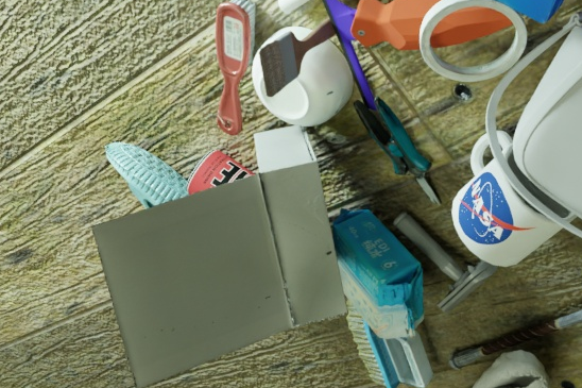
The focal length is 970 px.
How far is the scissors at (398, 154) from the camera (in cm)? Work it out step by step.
Edges: (361, 101), (436, 204)
True span across the line of sight ~ 13.1 cm
Span in pixels = sqrt((436 - 361)**2 + (204 - 101)**2) = 127 px
Distance from the camera = focal length * true span / span in pixels = 970 * 13.1 / 127 = 100.1 cm
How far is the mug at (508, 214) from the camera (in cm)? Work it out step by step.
Edges: (475, 143), (552, 237)
True span across the line of sight ~ 11.7 cm
Span in pixels = sqrt((552 - 475)**2 + (237 - 143)**2) = 122 px
Distance from the camera = focal length * true span / span in pixels = 970 * 11.7 / 122 = 93.0 cm
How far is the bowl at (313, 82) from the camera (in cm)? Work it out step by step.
Edges: (250, 76), (353, 77)
True span across the line of sight ~ 10.5 cm
Span in pixels = sqrt((353 - 250)**2 + (77 - 76)**2) = 103 px
Distance from the camera = focal length * true span / span in pixels = 970 * 10.5 / 103 = 98.9 cm
